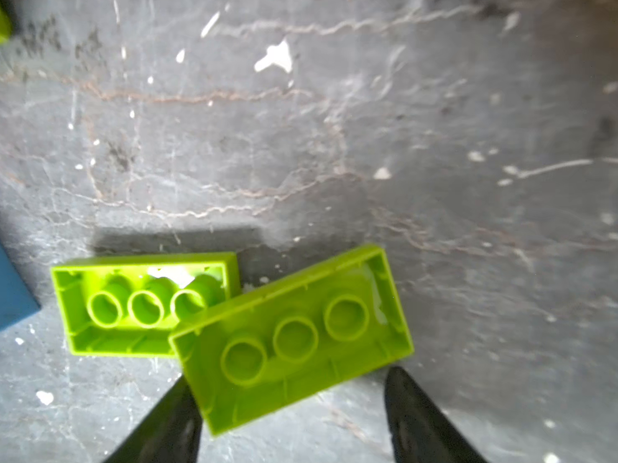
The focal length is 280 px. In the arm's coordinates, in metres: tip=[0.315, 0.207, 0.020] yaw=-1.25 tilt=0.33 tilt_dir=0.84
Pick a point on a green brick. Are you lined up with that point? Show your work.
Green brick: at (294, 340)
Where the gripper would land: (295, 378)
Offset right in the image ≈ 0.001 m
Offset up in the image ≈ 0.019 m
Image right, in the arm's axes = (cos(yaw), sin(yaw)) = (cos(-1.25), sin(-1.25)) = (0.315, -0.949)
Image up, in the arm's axes = (-sin(yaw), cos(yaw)) = (0.949, 0.315)
Move = offset right × image right + offset up × image up = 0.001 × (0.315, -0.949) + 0.019 × (0.949, 0.315) = (0.018, 0.005) m
Goal = tip + move = (0.315, 0.207) + (0.018, 0.005) = (0.333, 0.212) m
Distance to move = √(0.018² + 0.005²) = 0.019 m
Lined up (within 0.02 m)? 0.019 < 0.02, so yes
